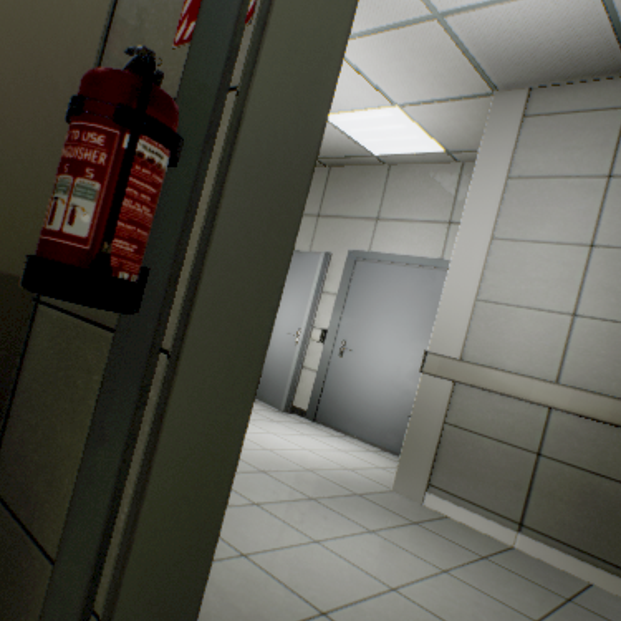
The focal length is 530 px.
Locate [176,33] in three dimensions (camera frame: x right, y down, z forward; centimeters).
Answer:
(-28, -58, 117)

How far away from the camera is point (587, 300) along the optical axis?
3.49m

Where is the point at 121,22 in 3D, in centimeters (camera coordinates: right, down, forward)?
(-47, -72, 139)

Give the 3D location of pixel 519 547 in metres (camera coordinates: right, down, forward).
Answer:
(1.40, 1.59, 3.42)

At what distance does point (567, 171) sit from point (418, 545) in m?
2.77

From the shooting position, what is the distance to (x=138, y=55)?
0.99 m

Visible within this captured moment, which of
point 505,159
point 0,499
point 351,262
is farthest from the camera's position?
point 351,262

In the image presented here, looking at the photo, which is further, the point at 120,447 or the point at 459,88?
the point at 459,88

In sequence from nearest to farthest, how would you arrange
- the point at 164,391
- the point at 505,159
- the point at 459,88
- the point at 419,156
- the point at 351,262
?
the point at 164,391 < the point at 505,159 < the point at 459,88 < the point at 419,156 < the point at 351,262

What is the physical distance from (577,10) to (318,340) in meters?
4.36

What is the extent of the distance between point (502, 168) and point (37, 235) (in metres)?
3.58

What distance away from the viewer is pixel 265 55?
978 mm

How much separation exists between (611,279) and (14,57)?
11.3 ft

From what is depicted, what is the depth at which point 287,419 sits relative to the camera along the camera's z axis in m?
6.18

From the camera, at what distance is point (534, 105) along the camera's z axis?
4060 mm

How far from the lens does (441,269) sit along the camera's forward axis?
5745 millimetres

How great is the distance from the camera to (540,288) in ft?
12.2

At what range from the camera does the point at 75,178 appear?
36.0 inches

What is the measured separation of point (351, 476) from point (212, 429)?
350cm

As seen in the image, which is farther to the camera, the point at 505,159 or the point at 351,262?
the point at 351,262

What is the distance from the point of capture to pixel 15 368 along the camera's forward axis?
1.41m

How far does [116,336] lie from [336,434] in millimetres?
5196

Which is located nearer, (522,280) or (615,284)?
(615,284)
